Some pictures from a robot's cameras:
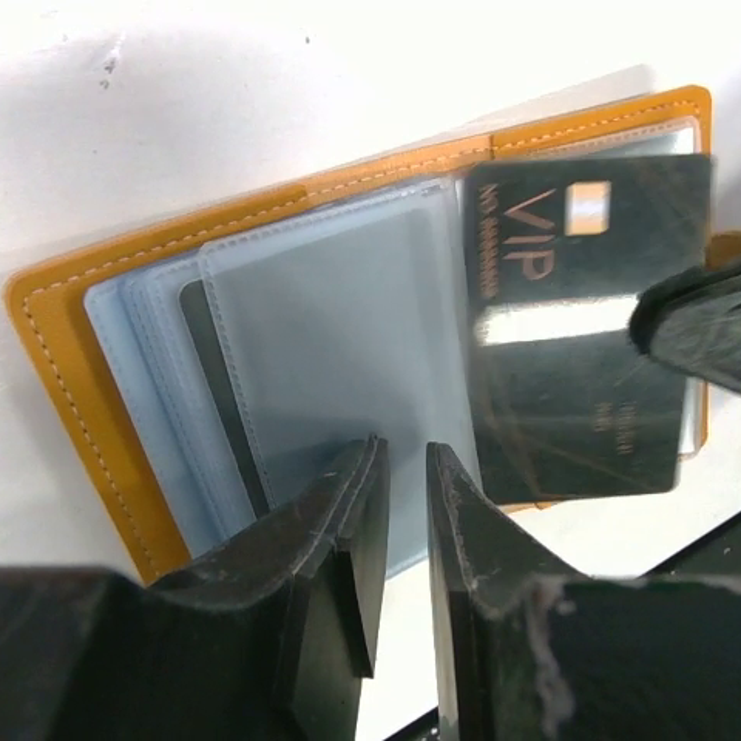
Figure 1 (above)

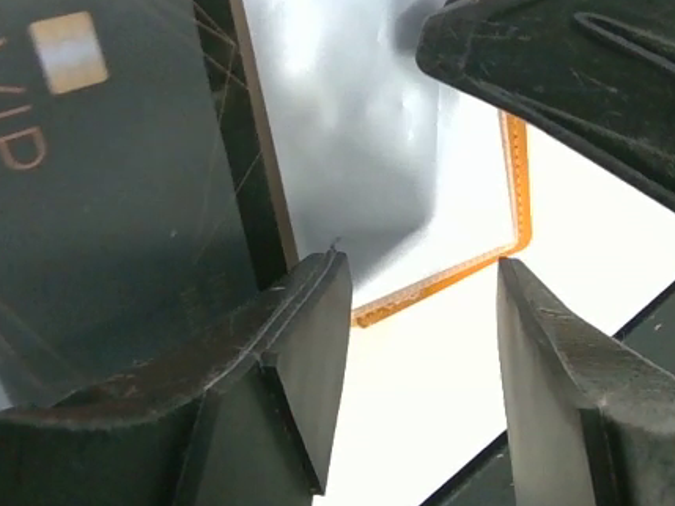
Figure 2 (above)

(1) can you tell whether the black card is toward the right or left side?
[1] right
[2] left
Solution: 2
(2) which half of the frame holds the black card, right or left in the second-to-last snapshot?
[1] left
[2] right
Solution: 2
